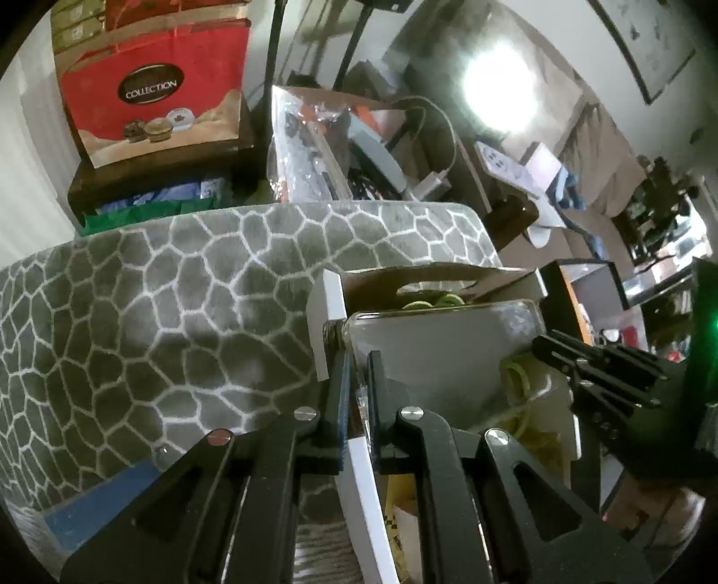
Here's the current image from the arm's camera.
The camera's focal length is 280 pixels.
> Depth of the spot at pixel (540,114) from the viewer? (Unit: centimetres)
61.8 cm
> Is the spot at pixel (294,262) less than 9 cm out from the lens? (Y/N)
N
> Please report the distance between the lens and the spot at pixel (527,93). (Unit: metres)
0.559 m
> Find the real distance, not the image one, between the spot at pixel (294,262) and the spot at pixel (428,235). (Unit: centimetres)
12.8 cm
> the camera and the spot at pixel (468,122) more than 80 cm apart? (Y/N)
N
